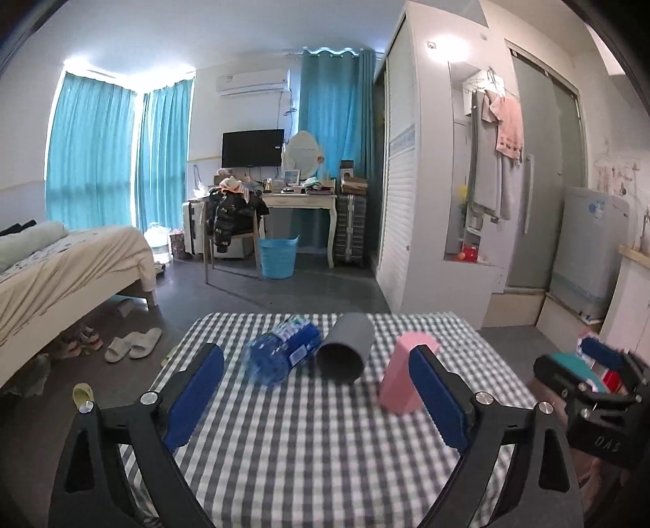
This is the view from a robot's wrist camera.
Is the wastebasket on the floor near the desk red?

No, it is blue.

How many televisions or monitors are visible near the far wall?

There is one screen near the far wall.

Quick check: how far is point (134, 220) from the checked tablecloth at (308, 438)? Answer in centimetres. Return JSON.

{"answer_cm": 388.3}

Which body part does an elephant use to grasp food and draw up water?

An elephant uses its trunk to grasp food and draw up water.

Tell me the depth offset from the pink faceted cup at (400, 375) to point (487, 126). Answer in centimetres. Return JSON.

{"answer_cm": 62.7}

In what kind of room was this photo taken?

It was taken in a bedroom or studio apartment with a bed and a desk.

